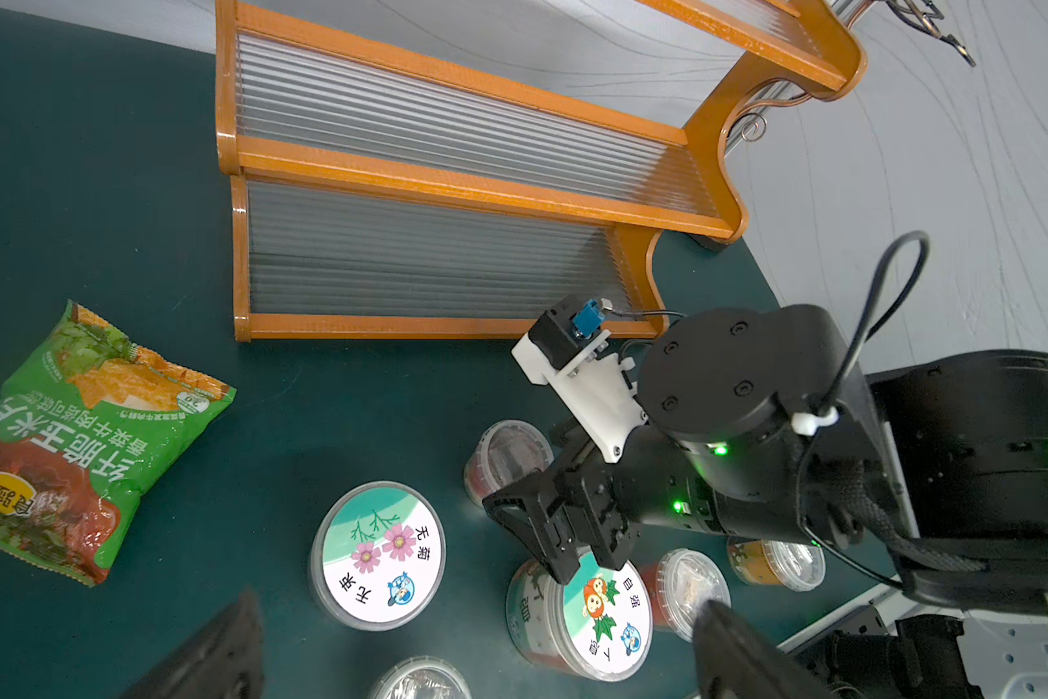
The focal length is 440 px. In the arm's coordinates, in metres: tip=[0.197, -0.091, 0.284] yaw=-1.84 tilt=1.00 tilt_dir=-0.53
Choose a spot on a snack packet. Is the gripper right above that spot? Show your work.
Snack packet: at (60, 438)
Where the gripper would land: (353, 621)
Gap right in the image ~ -0.183 m
Gap up in the image ~ 0.093 m
Image right, in the arm's axes = (cos(yaw), sin(yaw)) = (cos(-1.84), sin(-1.84)) = (-0.266, -0.964)
Image up, in the arm's axes = (-sin(yaw), cos(yaw)) = (0.964, -0.266)
Move = gap right * image right + gap up * image up = -0.183 * (-0.266, -0.964) + 0.093 * (0.964, -0.266) = (0.138, 0.152) m
New position = tip + move = (0.197, -0.091) + (0.138, 0.152) = (0.335, 0.061) m
Distance to move = sqrt(0.138**2 + 0.152**2) = 0.205 m
Lined up (within 0.02 m)? 0.205 >= 0.02, so no
